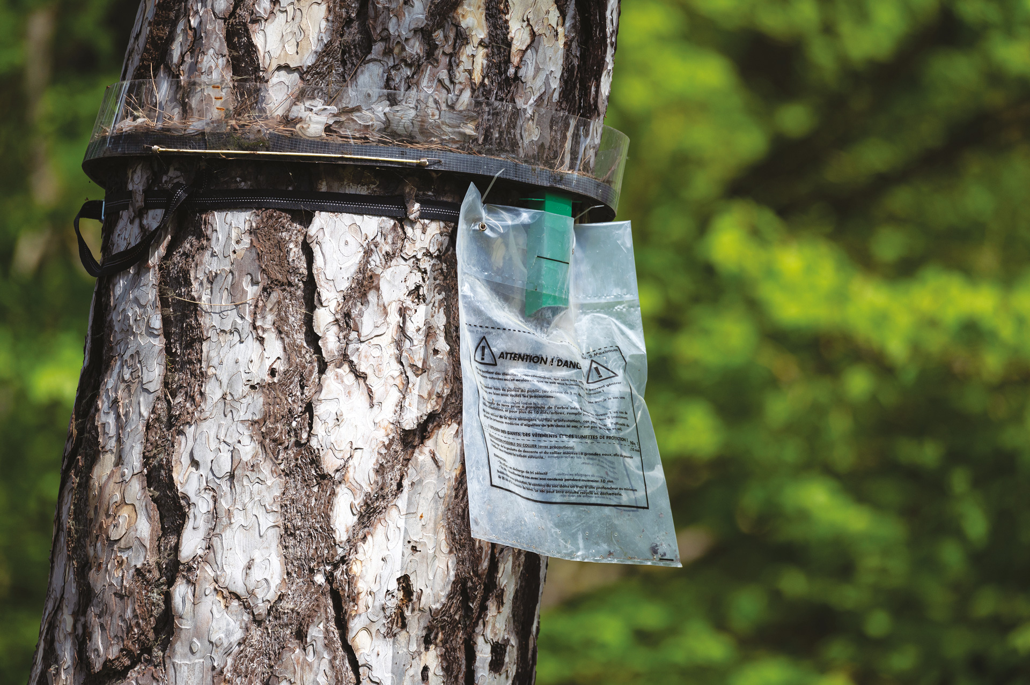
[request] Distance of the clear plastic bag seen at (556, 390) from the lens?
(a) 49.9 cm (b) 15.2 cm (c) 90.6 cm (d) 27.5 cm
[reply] (c)
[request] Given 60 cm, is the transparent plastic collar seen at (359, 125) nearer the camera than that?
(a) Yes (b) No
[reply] (b)
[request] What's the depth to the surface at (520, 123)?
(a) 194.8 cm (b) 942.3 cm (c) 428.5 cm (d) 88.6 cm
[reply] (d)
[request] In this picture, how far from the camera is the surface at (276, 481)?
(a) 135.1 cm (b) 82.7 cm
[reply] (b)
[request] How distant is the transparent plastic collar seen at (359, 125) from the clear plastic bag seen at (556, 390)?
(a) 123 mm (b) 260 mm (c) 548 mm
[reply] (b)
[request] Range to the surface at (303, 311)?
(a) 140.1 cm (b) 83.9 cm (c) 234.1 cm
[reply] (b)
